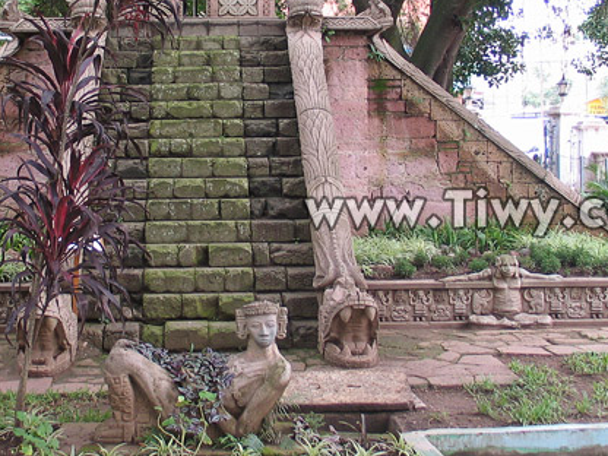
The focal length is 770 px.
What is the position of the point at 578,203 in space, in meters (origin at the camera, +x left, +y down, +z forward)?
(-2.81, -0.27, 8.41)

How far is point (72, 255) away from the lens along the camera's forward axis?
393 cm

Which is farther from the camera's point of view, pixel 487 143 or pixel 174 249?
pixel 487 143

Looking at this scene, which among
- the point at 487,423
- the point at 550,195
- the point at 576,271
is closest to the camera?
the point at 487,423

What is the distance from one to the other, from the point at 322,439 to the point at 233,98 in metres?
4.68

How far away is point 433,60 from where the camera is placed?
11.0 meters

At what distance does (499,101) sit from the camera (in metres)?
49.9

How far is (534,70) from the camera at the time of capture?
42.7 metres

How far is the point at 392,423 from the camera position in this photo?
173 inches

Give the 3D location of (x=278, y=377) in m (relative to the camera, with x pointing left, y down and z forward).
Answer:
(0.13, 0.71, 3.71)

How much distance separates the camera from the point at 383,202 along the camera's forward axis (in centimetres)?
873

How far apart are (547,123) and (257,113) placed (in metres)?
9.66

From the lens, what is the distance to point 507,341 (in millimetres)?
6293

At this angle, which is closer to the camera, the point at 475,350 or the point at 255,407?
the point at 255,407

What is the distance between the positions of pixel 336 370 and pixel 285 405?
2.81 feet

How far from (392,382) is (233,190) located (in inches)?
102

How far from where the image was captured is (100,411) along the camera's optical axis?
4.30m

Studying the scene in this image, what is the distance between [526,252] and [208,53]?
3991 mm

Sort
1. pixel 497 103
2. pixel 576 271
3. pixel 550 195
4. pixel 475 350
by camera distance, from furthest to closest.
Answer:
pixel 497 103 > pixel 550 195 > pixel 576 271 > pixel 475 350

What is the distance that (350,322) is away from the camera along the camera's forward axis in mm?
5266

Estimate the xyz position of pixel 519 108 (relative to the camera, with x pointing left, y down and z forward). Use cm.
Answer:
(-1339, -755, 4991)

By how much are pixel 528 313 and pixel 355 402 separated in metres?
2.91

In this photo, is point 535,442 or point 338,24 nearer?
point 535,442
